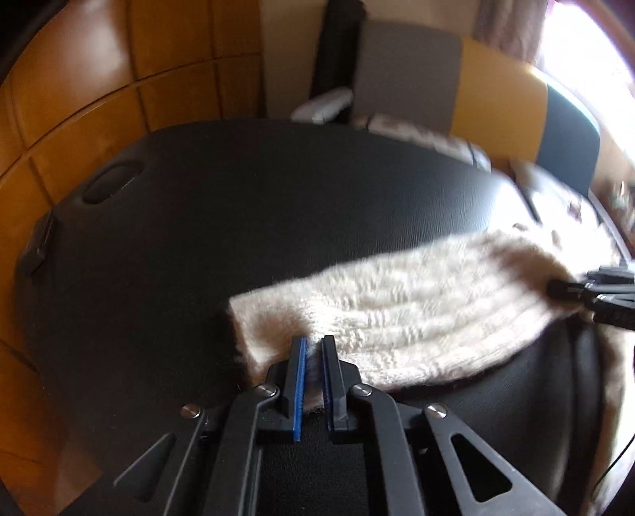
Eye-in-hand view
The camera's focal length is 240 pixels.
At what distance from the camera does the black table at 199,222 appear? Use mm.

roughly 228 mm

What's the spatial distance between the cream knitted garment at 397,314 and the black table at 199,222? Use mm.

roughly 205 mm

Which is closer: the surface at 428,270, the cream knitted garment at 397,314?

the cream knitted garment at 397,314

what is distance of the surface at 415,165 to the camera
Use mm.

roughly 297 mm

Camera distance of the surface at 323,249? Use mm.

roughly 202 mm

